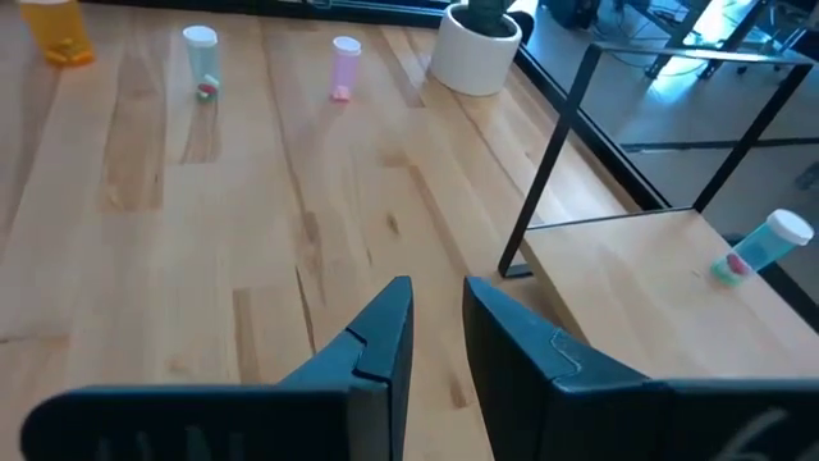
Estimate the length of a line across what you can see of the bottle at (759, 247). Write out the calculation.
Real size ≈ 2.6 cm
Edges: (748, 234), (772, 263)
Size in the image = √((772 − 748)² + (263 − 234)²) = 38 px
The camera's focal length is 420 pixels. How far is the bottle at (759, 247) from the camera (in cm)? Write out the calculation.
Distance from the camera = focal length × real size ÷ size in the image = 420 × 2.6 ÷ 38 = 28.7 cm
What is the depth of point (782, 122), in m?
2.59
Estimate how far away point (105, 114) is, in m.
0.35
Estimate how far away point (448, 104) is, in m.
0.49
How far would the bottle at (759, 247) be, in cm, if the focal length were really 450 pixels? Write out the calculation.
Distance from the camera = focal length × real size ÷ size in the image = 450 × 2.6 ÷ 38 = 30.8 cm
